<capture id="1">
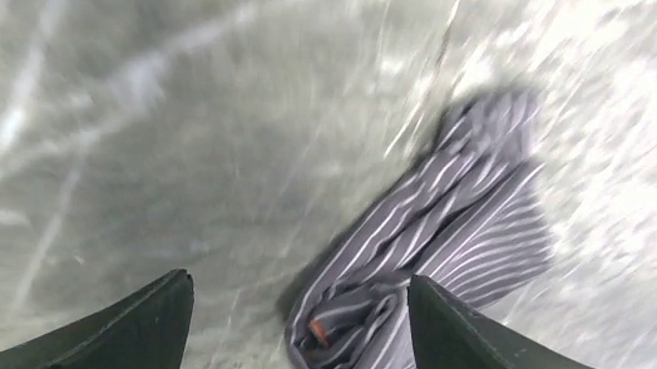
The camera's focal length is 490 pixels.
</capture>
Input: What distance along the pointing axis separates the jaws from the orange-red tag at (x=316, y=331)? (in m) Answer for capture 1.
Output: Estimated 0.017 m.
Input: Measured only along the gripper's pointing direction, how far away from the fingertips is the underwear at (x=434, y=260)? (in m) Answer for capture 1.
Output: That'd be 0.050 m.
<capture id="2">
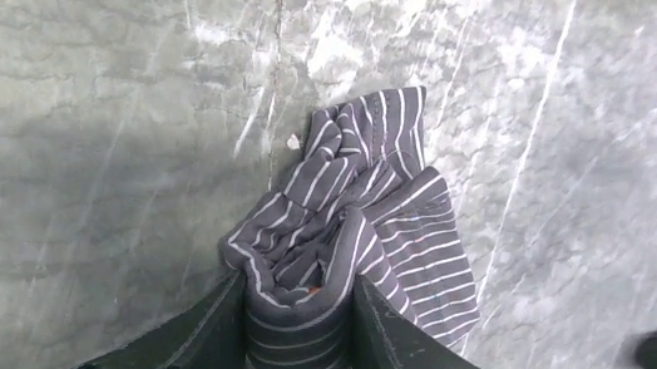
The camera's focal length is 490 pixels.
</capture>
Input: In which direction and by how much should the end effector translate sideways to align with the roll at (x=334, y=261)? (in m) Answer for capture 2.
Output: About 0.010 m right, I think.
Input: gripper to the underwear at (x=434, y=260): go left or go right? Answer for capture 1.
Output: Going by the photo, right.
